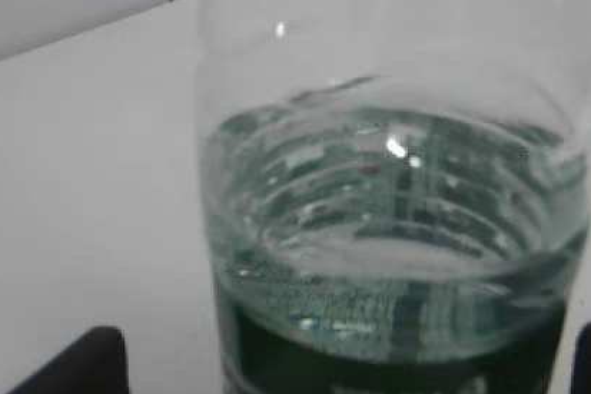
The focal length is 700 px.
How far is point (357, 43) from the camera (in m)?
0.40
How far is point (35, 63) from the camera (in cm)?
35.1
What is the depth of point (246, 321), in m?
0.10
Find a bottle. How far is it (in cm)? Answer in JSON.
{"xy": [402, 76], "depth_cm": 36.4}
